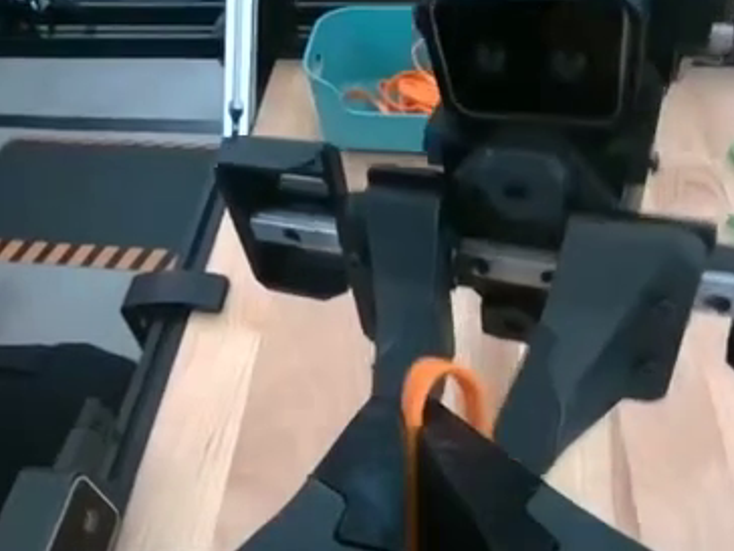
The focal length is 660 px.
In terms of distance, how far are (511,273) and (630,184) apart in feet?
0.13

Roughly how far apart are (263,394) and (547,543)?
0.938 ft

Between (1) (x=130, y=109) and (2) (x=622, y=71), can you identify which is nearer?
(2) (x=622, y=71)

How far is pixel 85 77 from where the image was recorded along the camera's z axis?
6.930 ft

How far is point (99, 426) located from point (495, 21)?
0.785 ft

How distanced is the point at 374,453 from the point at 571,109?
119 mm

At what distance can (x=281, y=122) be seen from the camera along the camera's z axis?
497 millimetres

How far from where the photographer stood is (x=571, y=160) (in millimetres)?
166

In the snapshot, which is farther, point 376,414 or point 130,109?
point 130,109

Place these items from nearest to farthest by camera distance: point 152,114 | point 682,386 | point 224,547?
point 224,547, point 682,386, point 152,114

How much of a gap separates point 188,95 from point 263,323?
1811mm

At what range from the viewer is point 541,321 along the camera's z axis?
15.2 centimetres

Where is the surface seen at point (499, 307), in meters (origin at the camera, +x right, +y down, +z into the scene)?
(0.039, 0.010, 0.196)

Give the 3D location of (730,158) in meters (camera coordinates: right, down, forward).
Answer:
(0.247, -0.079, 0.453)

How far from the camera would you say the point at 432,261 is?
16.5 centimetres

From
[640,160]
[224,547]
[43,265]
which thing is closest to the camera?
[640,160]

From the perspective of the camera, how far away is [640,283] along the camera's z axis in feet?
0.48

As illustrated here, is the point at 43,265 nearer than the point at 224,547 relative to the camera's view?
No

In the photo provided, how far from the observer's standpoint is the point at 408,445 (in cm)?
8.6

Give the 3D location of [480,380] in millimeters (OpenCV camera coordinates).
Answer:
(59, 54, 338)

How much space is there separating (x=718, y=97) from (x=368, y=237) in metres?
0.44

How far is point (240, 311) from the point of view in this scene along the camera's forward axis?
1.225ft

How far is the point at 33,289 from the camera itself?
1.48m
